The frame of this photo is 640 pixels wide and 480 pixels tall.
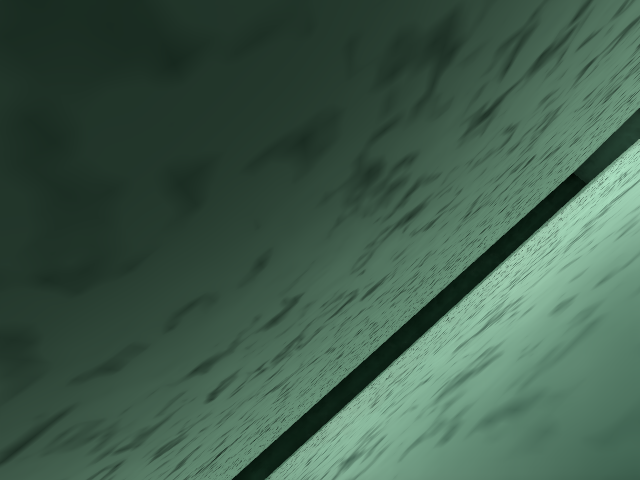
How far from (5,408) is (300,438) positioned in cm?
209.3

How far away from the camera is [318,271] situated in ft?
0.827

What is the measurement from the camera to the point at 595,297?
0.172 m

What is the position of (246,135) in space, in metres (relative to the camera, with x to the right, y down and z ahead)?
(-0.019, -0.026, 0.107)

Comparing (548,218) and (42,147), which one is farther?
(548,218)

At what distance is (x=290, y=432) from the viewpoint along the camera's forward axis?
79.82 inches

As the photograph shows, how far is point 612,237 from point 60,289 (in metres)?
0.293

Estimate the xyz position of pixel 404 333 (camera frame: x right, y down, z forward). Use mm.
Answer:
(433, 479, 2159)

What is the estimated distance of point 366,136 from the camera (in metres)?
0.156

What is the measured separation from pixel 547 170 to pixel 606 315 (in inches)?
35.04

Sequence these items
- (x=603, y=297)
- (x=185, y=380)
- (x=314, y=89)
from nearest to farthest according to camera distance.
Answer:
(x=314, y=89), (x=603, y=297), (x=185, y=380)

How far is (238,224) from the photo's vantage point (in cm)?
13.9

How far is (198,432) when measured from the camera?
38.9 cm

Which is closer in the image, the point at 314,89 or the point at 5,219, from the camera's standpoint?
the point at 5,219

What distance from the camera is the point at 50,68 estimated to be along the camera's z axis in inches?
2.47

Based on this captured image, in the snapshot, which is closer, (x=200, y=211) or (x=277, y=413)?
(x=200, y=211)

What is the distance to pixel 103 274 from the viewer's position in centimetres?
11.0

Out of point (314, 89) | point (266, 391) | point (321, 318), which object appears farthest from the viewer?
point (266, 391)

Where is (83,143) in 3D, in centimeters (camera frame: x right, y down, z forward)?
(-4.3, -1.7, 7.6)

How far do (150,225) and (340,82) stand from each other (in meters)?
0.064

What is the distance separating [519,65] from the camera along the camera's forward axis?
21.8cm

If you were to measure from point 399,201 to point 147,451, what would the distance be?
0.250 metres

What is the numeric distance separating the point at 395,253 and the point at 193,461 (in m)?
0.370
